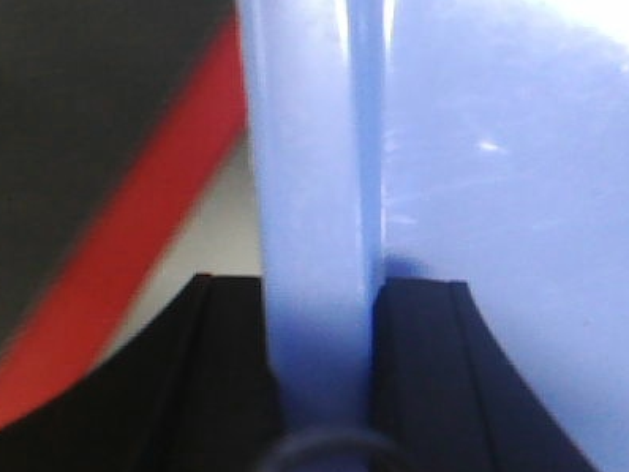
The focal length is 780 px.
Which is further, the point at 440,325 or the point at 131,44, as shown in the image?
the point at 131,44

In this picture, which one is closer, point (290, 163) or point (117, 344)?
point (290, 163)

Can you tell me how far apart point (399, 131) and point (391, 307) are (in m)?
0.036

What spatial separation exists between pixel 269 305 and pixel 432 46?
5.2cm

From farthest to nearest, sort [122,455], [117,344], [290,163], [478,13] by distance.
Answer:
1. [117,344]
2. [478,13]
3. [290,163]
4. [122,455]

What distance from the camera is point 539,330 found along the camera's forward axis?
140 millimetres

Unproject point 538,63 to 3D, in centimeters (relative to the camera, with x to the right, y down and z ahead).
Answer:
(3.5, -2.7, 12.3)

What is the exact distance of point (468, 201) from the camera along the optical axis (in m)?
0.132

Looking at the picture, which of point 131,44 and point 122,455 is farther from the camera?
point 131,44

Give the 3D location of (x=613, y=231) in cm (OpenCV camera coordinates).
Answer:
(5.1, -0.1, 13.4)

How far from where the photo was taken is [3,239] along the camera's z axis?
1.006 ft

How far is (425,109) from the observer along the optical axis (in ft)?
0.414

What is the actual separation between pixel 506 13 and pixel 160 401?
3.09 inches

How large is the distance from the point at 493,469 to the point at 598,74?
0.241 feet

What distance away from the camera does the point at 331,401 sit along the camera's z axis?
0.323 ft

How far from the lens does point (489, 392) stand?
0.089 m

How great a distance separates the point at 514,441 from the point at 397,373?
15 millimetres

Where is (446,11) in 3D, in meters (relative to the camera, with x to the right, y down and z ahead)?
(0.021, -0.035, 0.120)

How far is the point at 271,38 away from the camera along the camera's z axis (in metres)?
0.088

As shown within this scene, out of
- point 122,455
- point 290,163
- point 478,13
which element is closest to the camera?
point 122,455

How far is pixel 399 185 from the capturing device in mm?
131

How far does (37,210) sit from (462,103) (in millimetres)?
225

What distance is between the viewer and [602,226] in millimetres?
133
